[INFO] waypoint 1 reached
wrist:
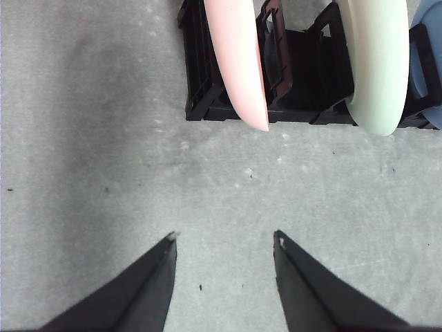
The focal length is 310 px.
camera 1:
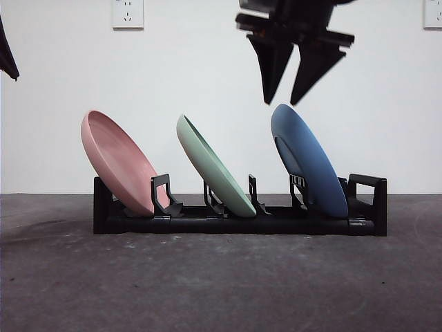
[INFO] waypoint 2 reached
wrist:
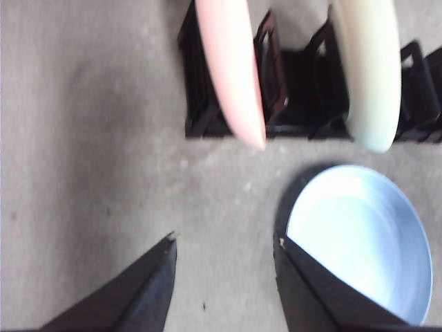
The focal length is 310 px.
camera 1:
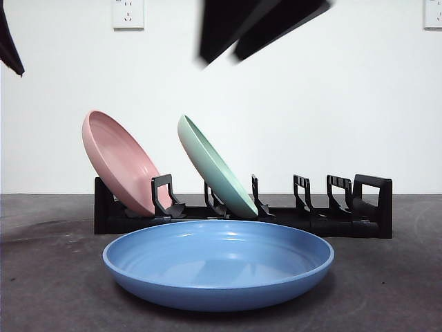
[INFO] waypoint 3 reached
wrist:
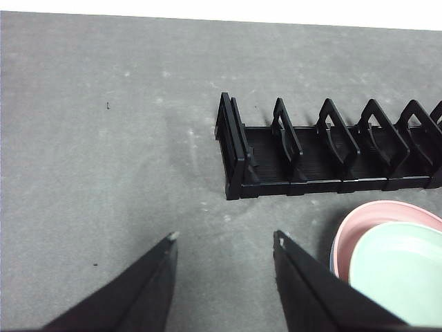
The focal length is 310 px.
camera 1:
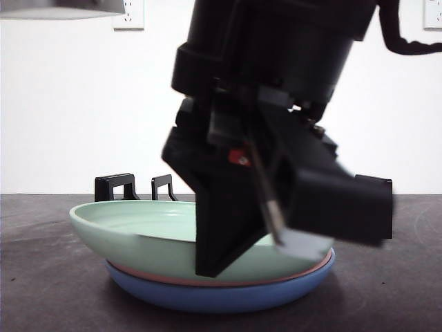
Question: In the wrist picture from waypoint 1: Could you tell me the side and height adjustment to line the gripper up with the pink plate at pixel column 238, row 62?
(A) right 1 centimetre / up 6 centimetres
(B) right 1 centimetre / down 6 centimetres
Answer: A

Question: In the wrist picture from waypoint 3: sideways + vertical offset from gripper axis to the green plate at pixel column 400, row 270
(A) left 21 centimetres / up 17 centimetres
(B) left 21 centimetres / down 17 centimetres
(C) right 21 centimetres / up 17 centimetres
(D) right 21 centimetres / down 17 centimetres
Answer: D

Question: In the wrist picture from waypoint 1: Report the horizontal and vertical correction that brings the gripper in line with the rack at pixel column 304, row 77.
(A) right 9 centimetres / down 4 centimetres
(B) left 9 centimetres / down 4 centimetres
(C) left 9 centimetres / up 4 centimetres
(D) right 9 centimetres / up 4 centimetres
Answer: D

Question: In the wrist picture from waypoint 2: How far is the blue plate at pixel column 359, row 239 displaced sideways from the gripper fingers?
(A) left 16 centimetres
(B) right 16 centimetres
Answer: B

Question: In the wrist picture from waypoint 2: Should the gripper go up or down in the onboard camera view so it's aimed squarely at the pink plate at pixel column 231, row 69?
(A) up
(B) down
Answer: A

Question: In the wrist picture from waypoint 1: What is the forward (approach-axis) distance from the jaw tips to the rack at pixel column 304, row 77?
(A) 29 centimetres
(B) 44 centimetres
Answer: A

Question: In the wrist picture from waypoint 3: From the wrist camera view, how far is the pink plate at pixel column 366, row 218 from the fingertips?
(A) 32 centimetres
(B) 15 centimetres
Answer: A

